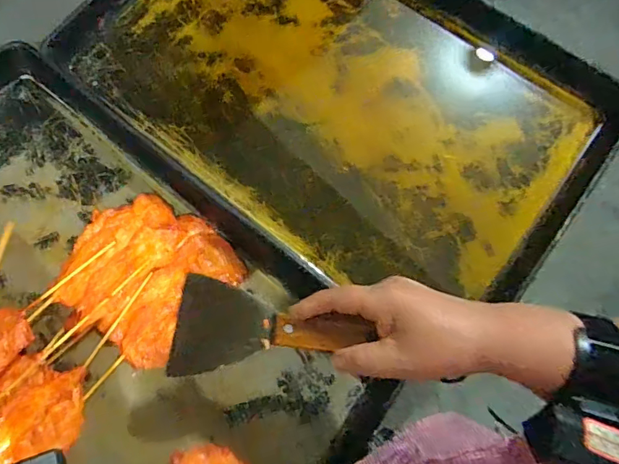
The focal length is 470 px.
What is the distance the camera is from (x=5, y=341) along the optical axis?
43.3cm

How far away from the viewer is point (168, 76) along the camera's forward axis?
1.893ft

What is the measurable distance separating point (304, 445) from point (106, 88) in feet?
1.566

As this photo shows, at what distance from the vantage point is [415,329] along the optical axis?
0.349m

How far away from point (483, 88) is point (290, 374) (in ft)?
1.376

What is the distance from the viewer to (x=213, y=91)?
58.0 centimetres

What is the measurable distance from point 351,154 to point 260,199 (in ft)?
0.417

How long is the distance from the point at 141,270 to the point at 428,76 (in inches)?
16.86

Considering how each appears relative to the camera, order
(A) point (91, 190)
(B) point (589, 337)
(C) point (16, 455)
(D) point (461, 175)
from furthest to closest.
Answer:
(D) point (461, 175), (A) point (91, 190), (C) point (16, 455), (B) point (589, 337)

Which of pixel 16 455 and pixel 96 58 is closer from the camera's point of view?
pixel 16 455

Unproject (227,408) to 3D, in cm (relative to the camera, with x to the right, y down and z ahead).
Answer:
(-8.6, 17.7, 48.3)

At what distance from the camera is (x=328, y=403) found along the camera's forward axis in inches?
20.01

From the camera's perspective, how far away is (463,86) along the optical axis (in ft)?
2.009

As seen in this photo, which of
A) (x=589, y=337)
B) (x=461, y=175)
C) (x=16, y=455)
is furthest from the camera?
(x=461, y=175)

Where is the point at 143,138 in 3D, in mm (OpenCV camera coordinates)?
(-210, -119, 554)

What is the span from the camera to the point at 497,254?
22.33 inches

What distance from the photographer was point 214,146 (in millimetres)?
567

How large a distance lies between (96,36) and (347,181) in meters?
0.381

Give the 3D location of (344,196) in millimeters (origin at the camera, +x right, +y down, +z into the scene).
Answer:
(37, -45, 571)

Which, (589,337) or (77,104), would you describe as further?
(77,104)

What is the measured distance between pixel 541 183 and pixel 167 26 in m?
0.504

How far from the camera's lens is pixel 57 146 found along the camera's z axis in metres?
0.538

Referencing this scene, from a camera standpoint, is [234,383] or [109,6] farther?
[109,6]
